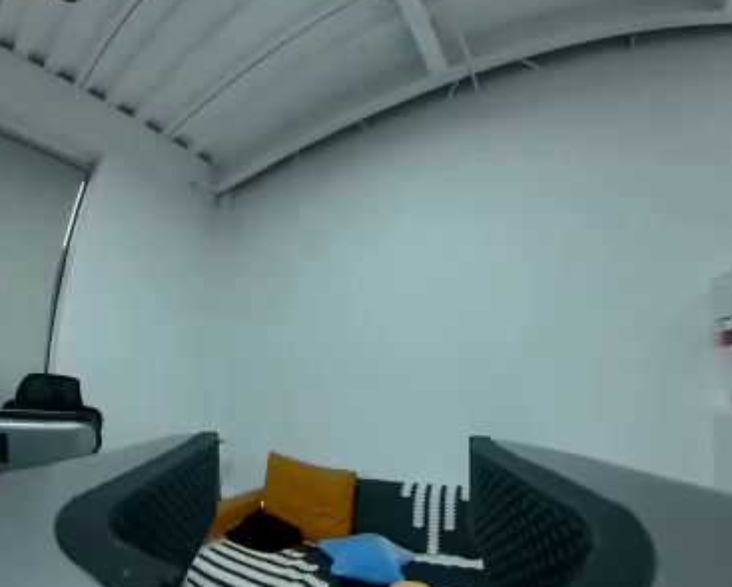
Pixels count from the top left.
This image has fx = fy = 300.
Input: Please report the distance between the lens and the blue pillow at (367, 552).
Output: I'd estimate 954 millimetres.
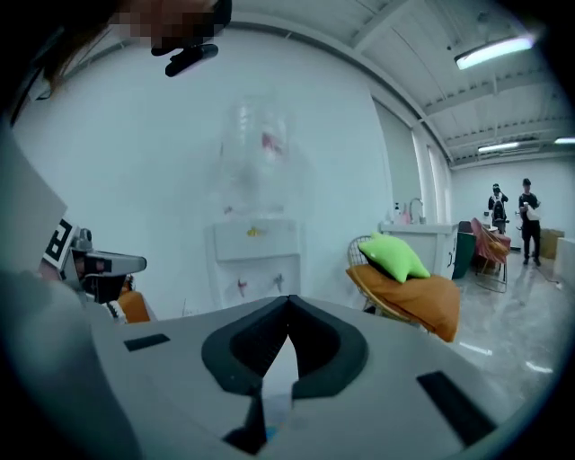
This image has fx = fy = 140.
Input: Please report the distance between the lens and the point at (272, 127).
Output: I'd estimate 394 millimetres.
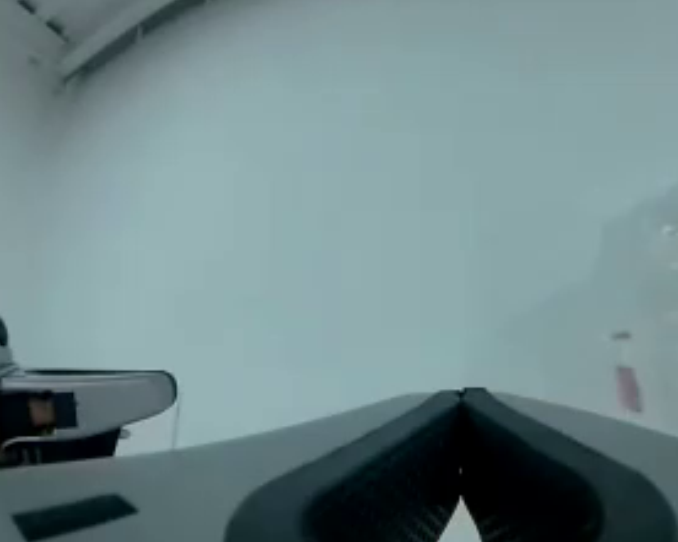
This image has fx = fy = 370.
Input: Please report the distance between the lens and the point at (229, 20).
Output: I'd estimate 1406 millimetres.
